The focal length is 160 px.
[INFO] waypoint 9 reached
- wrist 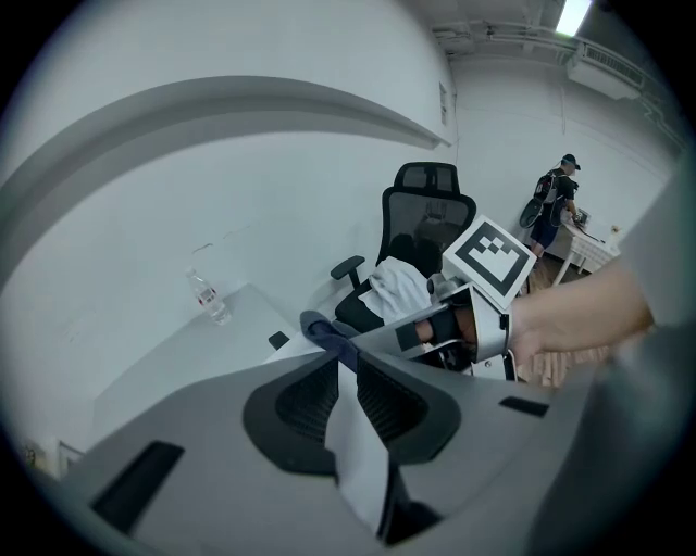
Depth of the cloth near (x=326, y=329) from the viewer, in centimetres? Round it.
The distance from the camera to the cloth near (x=326, y=329) is 14 cm.

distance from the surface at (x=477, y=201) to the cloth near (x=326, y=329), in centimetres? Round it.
Taking depth into account, the surface at (x=477, y=201) and the cloth near (x=326, y=329) are 342 cm apart.

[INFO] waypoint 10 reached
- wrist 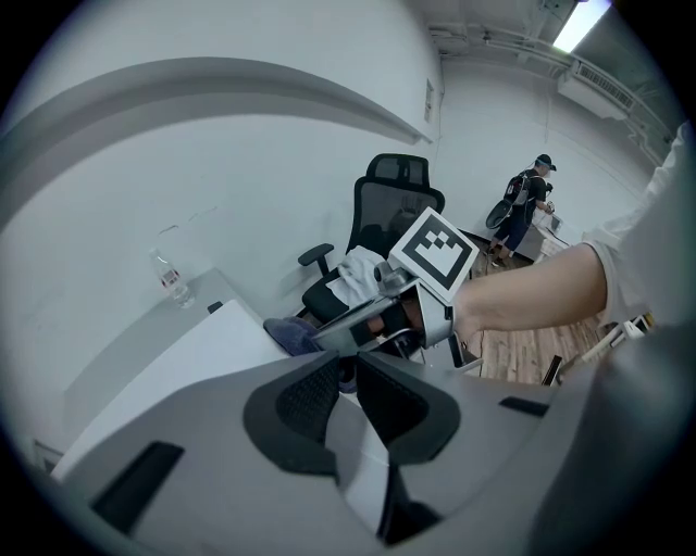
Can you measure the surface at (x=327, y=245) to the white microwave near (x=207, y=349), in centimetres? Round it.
Measured in 3D, the distance from the surface at (x=327, y=245) to the white microwave near (x=207, y=349) is 94 cm.

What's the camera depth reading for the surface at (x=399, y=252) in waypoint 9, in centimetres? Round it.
The camera sees the surface at (x=399, y=252) in waypoint 9 at a depth of 101 cm.

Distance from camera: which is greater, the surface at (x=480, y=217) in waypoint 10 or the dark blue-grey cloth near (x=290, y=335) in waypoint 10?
Given the surface at (x=480, y=217) in waypoint 10 and the dark blue-grey cloth near (x=290, y=335) in waypoint 10, the farther one from the lens is the surface at (x=480, y=217) in waypoint 10.

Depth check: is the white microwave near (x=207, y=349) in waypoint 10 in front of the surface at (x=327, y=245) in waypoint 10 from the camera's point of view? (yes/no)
Yes.

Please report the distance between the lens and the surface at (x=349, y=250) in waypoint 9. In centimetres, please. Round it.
From where the picture was taken, the surface at (x=349, y=250) in waypoint 9 is about 114 cm away.

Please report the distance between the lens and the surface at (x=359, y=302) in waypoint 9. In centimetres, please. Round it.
Measured from the camera, the surface at (x=359, y=302) in waypoint 9 is 97 cm away.

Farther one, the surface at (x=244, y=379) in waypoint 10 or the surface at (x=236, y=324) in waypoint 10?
Of the surface at (x=244, y=379) in waypoint 10 and the surface at (x=236, y=324) in waypoint 10, the one farther from the camera is the surface at (x=236, y=324) in waypoint 10.

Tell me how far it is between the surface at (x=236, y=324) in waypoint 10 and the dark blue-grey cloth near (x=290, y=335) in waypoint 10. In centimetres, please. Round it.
The Euclidean distance from the surface at (x=236, y=324) in waypoint 10 to the dark blue-grey cloth near (x=290, y=335) in waypoint 10 measures 5 cm.

